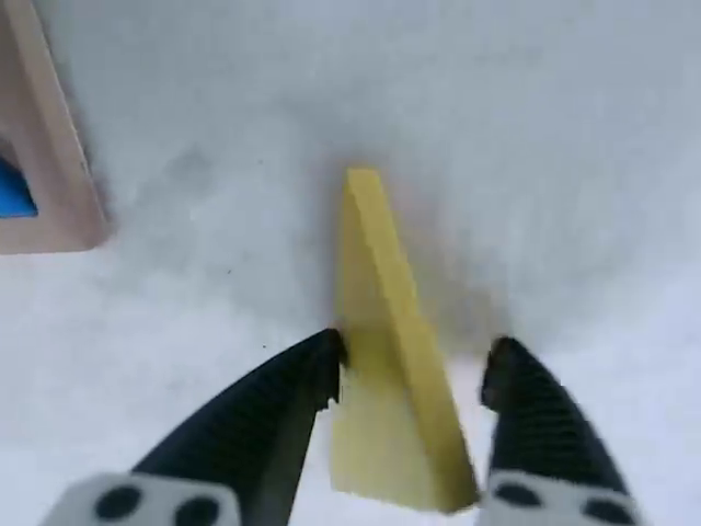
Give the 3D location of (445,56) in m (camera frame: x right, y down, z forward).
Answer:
(0.014, -0.036, 0.085)

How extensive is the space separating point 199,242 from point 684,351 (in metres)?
0.106

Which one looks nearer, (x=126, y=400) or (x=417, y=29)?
(x=417, y=29)

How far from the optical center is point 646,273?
3.72 inches

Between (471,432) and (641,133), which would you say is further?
(471,432)

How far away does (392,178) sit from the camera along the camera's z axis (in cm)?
9.7

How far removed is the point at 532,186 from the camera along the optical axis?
9.2 centimetres

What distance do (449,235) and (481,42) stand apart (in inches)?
1.40

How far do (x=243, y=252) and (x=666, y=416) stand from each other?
100 millimetres

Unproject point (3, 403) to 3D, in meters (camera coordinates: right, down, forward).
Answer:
(-0.117, 0.046, 0.161)

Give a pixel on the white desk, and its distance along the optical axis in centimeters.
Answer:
(548,132), 8.7 centimeters

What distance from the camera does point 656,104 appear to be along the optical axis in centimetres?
8.1

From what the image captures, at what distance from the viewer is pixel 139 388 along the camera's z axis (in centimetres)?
14.3

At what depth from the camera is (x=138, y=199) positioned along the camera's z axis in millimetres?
113

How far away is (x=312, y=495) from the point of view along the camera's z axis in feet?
0.488

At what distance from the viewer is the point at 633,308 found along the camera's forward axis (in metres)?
0.098

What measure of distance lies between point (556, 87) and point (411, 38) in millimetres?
26

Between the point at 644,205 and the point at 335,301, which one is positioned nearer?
the point at 644,205
